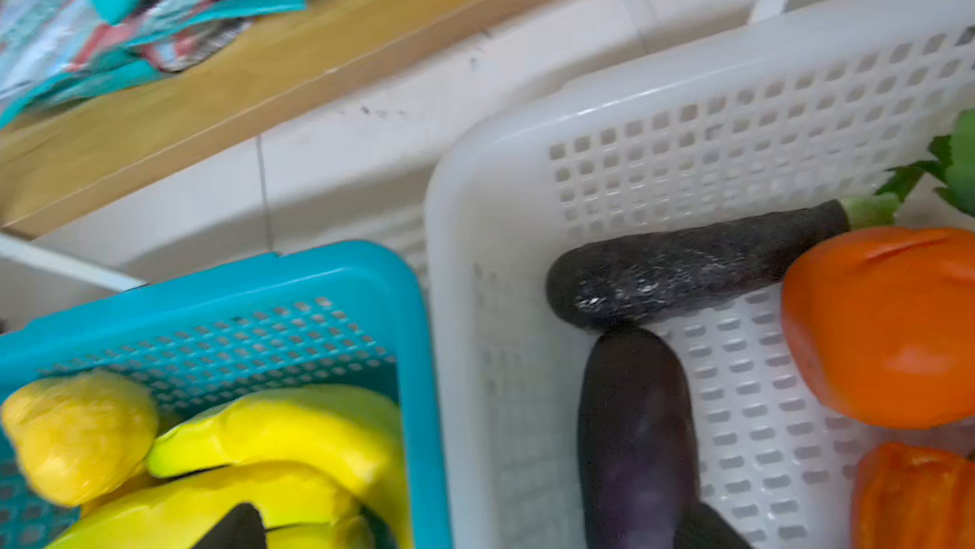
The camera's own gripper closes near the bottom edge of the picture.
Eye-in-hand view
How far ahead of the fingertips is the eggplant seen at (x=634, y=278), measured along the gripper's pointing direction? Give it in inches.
5.2
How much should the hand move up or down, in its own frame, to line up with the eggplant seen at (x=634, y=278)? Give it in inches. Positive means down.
1.0
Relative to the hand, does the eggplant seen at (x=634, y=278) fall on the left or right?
right
